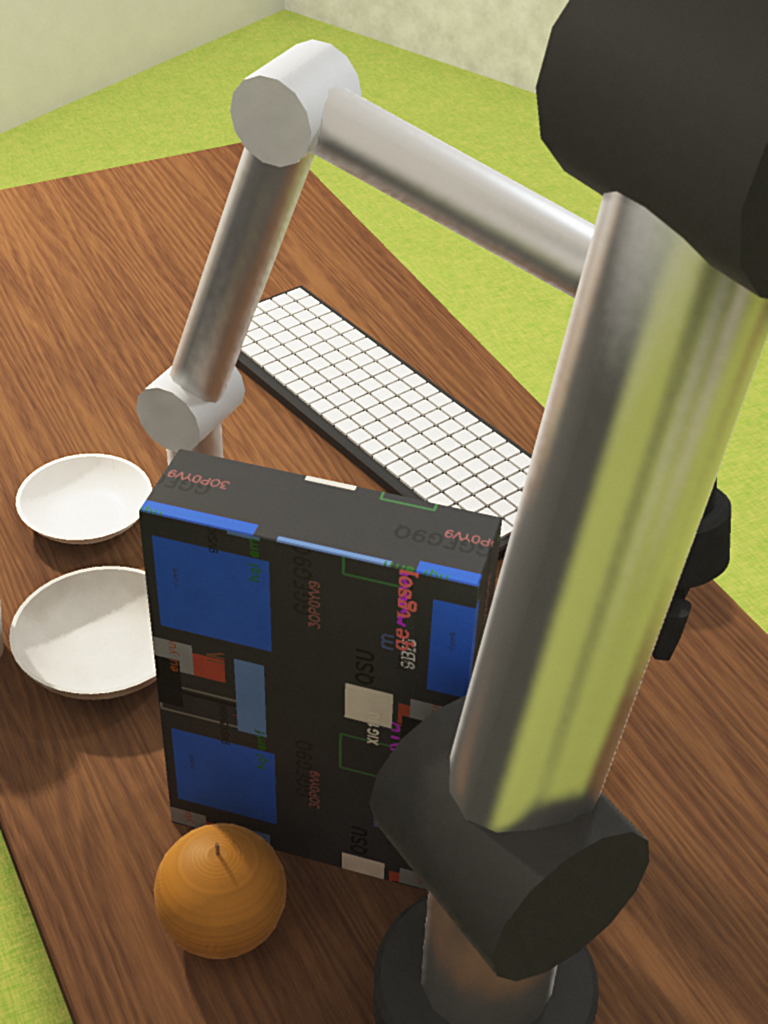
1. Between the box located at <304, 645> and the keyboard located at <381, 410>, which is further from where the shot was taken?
The keyboard.
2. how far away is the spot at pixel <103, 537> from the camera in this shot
45.8 in.
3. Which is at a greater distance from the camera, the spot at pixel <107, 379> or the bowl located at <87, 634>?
The spot at pixel <107, 379>.
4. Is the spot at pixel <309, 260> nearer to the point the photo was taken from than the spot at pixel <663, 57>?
Nope.
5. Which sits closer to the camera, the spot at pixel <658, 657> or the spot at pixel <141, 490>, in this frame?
The spot at pixel <658, 657>.
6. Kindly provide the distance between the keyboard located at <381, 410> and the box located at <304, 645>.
20.7 in.
